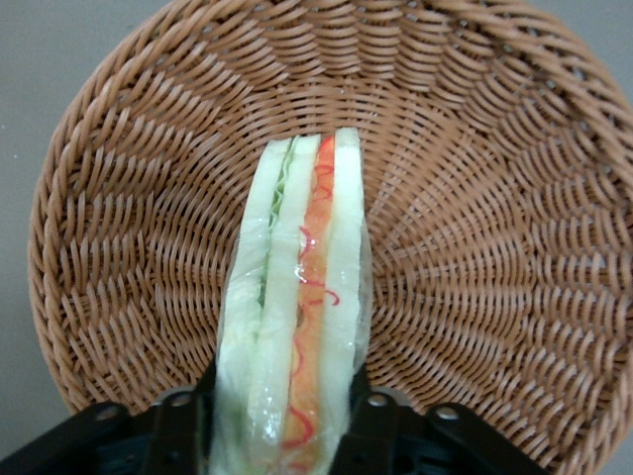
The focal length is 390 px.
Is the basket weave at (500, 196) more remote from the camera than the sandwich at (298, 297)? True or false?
true

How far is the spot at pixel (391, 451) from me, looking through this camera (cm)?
8.7 centimeters

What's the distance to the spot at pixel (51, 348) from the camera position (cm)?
19.8 centimeters

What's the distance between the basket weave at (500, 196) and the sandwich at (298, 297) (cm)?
13.0 centimeters

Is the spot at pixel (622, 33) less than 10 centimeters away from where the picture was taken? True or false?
false

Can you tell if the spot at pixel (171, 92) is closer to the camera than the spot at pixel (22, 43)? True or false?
true

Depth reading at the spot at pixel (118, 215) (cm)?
20.6 centimeters

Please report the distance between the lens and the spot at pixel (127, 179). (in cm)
20.1 centimeters

